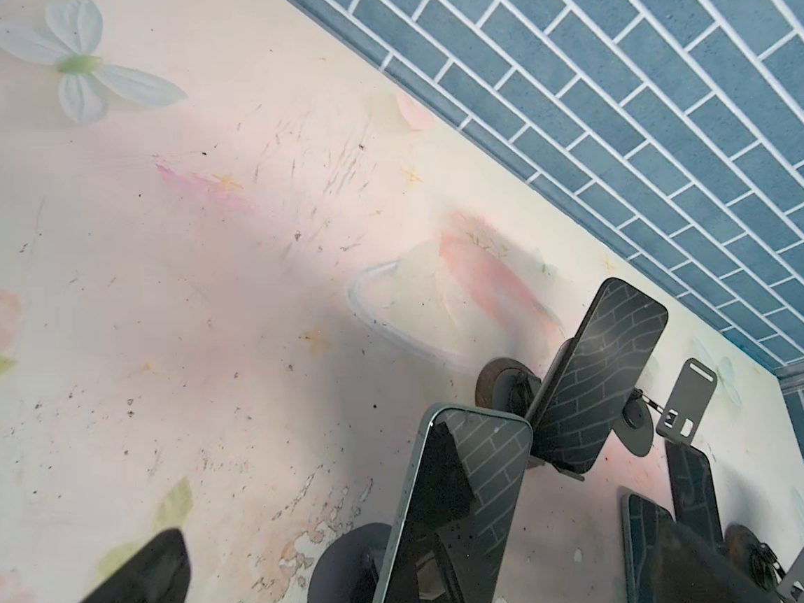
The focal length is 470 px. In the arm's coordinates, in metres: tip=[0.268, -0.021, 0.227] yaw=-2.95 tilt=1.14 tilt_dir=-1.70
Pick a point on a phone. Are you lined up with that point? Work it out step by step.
Phone: at (469, 455)
Where the gripper would land if it went straight down: (169, 586)
Offset right in the image ≈ 0.103 m
Offset up in the image ≈ 0.049 m
Image right, in the arm's axes = (cos(yaw), sin(yaw)) = (cos(-2.95), sin(-2.95)) = (-0.982, -0.190)
Image up, in the arm's axes = (-sin(yaw), cos(yaw)) = (0.190, -0.982)
Move = offset right × image right + offset up × image up = 0.103 × (-0.982, -0.190) + 0.049 × (0.190, -0.982) = (-0.092, -0.068) m
Target = tip + move = (0.268, -0.021) + (-0.092, -0.068) = (0.176, -0.089) m
Distance to move = √((-0.092)² + (-0.068)²) = 0.114 m
Lined up (within 0.02 m)? 0.114 ≥ 0.02, so no
